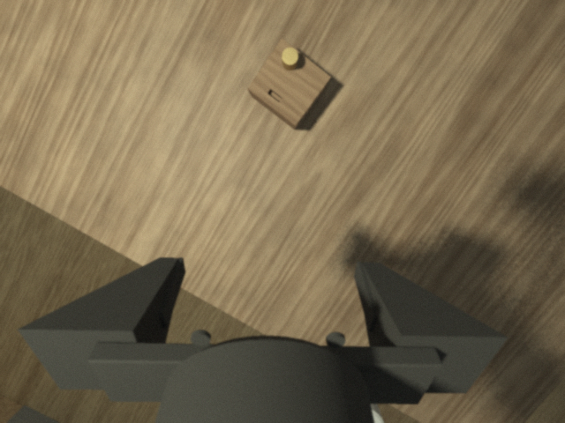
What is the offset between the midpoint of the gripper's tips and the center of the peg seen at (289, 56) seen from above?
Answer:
14.3 centimetres
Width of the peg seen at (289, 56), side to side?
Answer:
1.6 centimetres
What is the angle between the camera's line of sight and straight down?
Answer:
10 deg
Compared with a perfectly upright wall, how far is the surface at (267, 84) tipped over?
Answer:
89 deg
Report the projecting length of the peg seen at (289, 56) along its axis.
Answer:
2.2 centimetres
